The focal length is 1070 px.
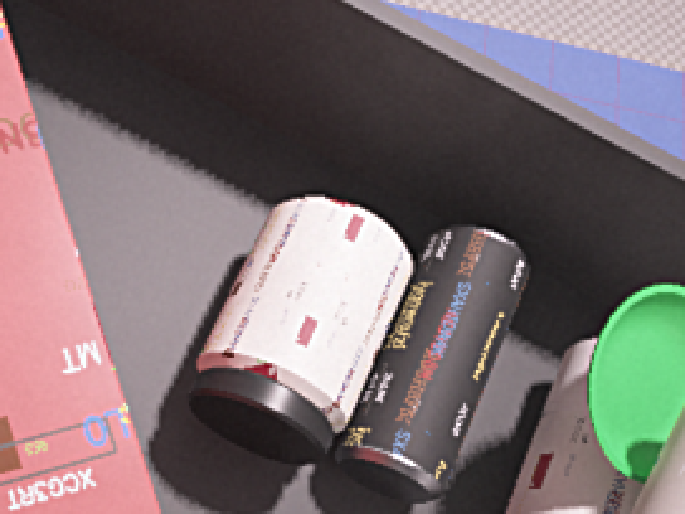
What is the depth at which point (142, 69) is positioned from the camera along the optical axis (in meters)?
0.58

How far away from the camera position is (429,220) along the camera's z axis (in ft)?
2.01

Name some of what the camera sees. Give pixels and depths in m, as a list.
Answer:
- bowl (653, 371): 0.521 m
- can (434, 364): 0.524 m
- box (18, 404): 0.305 m

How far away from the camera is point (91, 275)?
532mm

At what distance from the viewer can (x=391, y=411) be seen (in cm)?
51.2

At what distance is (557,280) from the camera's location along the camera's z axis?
627 millimetres

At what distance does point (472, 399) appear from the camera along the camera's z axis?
1.740 feet

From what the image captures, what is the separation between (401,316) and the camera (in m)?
0.55

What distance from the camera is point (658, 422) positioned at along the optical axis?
522mm
